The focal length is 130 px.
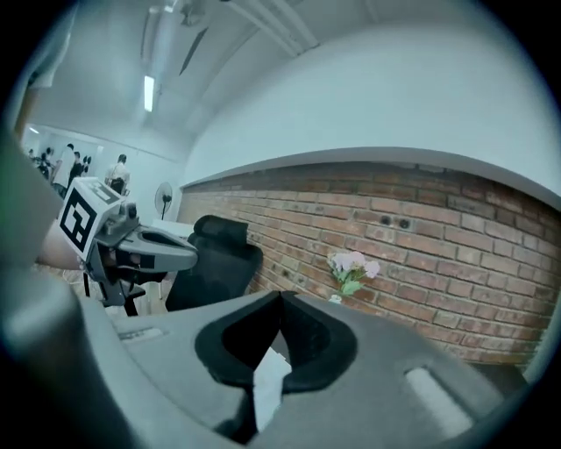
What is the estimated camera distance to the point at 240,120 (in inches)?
43.54

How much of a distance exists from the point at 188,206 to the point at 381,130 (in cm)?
311.7

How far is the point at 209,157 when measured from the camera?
1.504 meters

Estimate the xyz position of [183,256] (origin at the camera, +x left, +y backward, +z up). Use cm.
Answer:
(12.3, -14.0, -4.0)

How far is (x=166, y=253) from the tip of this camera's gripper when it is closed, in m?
0.134

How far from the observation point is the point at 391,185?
0.426 metres

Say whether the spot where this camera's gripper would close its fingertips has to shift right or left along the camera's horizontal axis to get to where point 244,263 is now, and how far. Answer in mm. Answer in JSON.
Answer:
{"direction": "left", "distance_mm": 215}

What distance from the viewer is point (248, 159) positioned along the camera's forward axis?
0.843 meters

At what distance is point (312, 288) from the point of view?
572 millimetres

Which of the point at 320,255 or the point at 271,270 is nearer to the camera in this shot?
the point at 320,255

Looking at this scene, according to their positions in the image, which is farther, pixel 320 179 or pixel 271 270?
pixel 271 270

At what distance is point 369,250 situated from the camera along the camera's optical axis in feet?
1.488

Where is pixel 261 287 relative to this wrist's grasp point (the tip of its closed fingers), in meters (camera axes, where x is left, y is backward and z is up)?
(0.125, -0.663, -0.335)

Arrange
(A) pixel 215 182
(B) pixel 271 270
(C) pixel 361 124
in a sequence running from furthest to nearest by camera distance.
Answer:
1. (A) pixel 215 182
2. (B) pixel 271 270
3. (C) pixel 361 124

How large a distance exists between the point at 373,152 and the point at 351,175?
0.156m

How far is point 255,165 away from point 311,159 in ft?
1.334

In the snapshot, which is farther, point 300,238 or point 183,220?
point 183,220

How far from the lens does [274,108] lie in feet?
2.510

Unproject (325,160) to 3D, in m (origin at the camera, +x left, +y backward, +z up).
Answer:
(-0.200, -0.567, 0.299)

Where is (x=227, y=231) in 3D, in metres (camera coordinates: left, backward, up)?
(0.328, -0.748, -0.043)

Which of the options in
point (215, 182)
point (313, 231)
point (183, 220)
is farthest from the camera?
point (183, 220)

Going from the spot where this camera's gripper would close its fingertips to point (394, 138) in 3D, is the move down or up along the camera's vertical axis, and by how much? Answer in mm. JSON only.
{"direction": "up", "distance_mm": 344}

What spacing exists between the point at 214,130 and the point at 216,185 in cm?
111.7

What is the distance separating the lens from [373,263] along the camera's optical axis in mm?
376

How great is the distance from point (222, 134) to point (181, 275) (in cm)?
162.3

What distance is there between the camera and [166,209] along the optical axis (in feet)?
8.826

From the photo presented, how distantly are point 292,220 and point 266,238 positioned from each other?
8.17 inches
